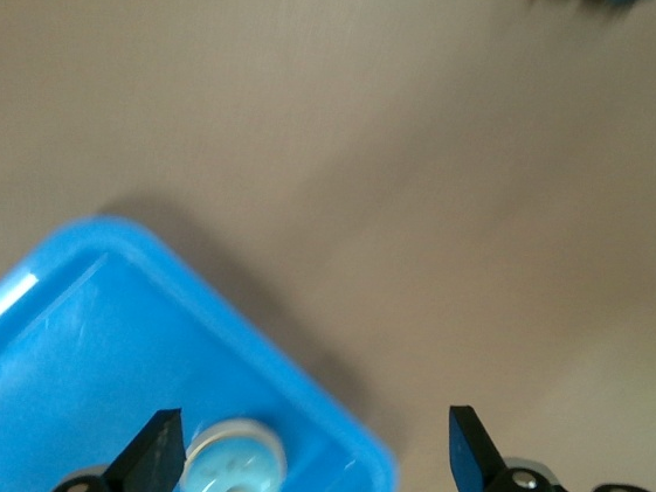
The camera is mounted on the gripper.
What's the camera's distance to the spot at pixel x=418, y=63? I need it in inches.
10.9 inches
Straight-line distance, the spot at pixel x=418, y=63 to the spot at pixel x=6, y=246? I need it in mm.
258 millimeters
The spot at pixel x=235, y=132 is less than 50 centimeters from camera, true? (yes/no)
Yes
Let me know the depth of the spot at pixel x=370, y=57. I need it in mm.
271 millimeters
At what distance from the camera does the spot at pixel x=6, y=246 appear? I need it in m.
0.252 meters
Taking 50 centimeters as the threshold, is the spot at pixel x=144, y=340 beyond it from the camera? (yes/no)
No
